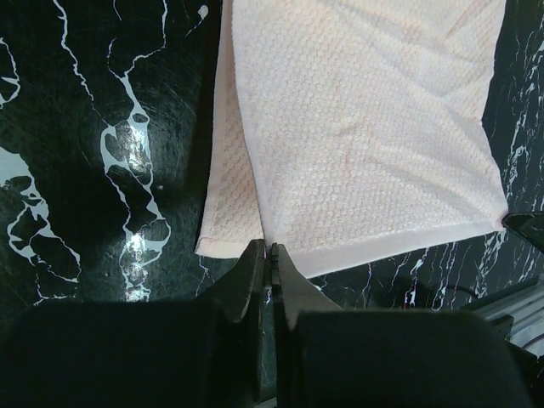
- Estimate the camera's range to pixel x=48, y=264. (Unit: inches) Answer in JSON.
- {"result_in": 6.3}
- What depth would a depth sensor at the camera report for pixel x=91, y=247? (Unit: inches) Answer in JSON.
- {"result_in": 6.7}
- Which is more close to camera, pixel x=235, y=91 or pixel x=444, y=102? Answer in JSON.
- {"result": "pixel x=235, y=91"}
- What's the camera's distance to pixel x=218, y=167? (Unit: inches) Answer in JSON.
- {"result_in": 7.8}
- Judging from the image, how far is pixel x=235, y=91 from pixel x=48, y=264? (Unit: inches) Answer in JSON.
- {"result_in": 5.2}
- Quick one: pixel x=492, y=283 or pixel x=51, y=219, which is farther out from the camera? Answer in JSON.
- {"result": "pixel x=492, y=283"}
